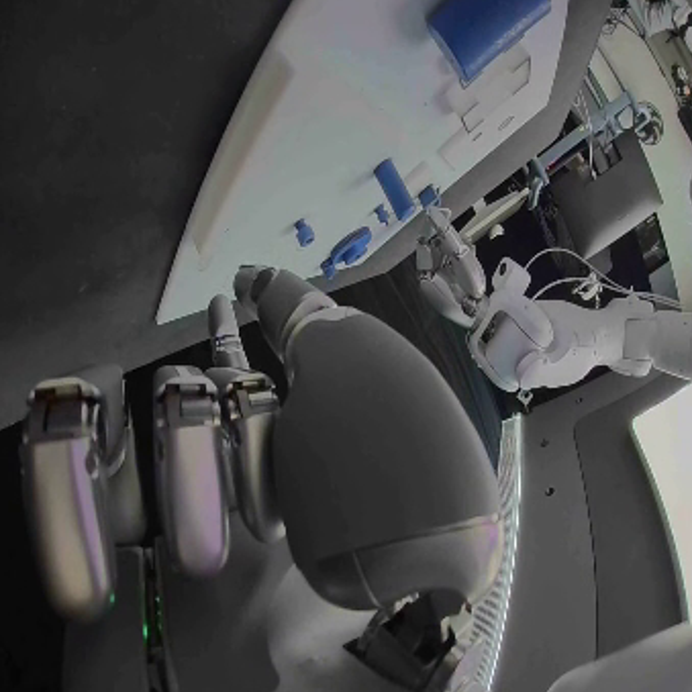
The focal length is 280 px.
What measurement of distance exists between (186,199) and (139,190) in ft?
0.095

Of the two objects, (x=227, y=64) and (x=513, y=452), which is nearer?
(x=227, y=64)

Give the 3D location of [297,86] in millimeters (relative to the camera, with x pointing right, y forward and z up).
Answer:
(-15, 84, 78)

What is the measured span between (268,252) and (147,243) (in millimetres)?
94

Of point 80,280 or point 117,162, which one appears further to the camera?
point 80,280

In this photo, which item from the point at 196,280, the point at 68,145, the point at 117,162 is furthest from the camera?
the point at 196,280

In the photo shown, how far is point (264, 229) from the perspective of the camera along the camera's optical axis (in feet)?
0.532

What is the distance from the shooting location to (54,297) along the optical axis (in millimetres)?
94

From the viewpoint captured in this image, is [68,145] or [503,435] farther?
[503,435]

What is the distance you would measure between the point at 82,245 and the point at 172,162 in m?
0.058

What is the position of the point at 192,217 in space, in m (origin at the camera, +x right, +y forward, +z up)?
(-0.082, 0.128, 0.058)

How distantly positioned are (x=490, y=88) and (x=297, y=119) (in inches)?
6.05

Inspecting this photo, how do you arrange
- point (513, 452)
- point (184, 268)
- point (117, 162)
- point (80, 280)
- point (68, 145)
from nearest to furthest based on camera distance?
point (68, 145)
point (117, 162)
point (80, 280)
point (184, 268)
point (513, 452)

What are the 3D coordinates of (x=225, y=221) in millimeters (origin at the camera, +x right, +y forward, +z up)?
(-61, 127, 52)

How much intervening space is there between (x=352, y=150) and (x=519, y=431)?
11.969 feet

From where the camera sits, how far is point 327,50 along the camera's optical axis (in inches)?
3.46

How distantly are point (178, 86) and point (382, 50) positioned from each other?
0.094 meters

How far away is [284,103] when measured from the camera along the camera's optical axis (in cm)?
8.6

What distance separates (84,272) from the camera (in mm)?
102

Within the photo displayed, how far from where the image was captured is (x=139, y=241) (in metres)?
0.119

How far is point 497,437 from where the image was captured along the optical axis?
115.43 inches

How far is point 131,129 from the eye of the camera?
6.8 cm

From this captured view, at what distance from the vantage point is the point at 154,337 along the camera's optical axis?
23.1 cm
